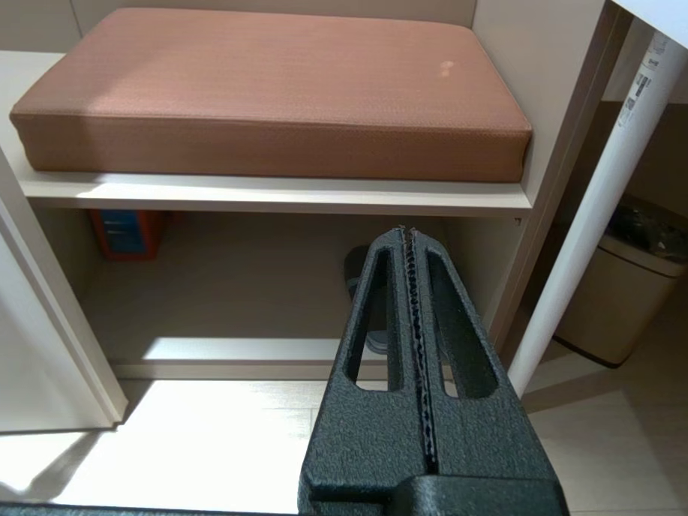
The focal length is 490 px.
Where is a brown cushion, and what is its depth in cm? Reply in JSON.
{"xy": [191, 91], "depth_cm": 65.6}
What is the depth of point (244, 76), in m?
0.698
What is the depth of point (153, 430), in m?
0.843
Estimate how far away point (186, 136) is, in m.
0.631
